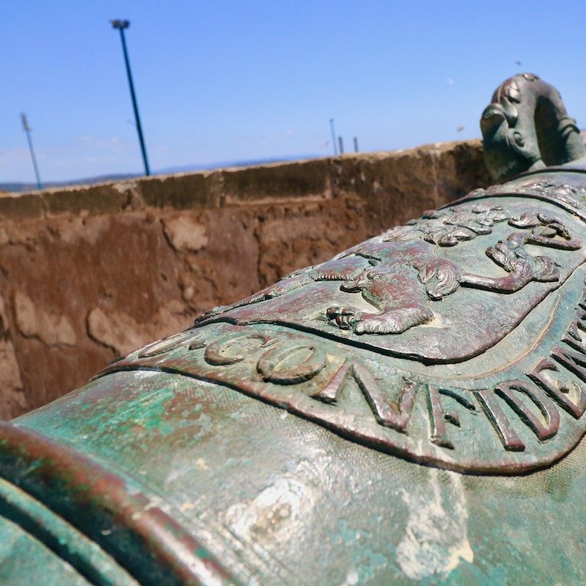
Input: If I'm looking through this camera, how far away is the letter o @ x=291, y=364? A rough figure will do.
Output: About 53 cm.
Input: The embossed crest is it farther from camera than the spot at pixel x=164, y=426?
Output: Yes.
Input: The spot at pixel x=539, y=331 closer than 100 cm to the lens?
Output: Yes.
